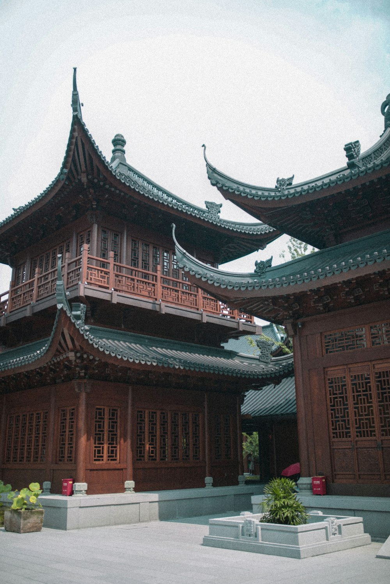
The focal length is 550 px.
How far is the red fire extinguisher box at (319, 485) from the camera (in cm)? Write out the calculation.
Endpoints: (318, 475), (318, 495)
Actual size ≈ 39.2 cm
Size in pixels = 495 − 475 = 20 px
Distance = focal length × actual size ÷ size in pixels = 550 × 39.2 ÷ 20 = 1078.0 cm
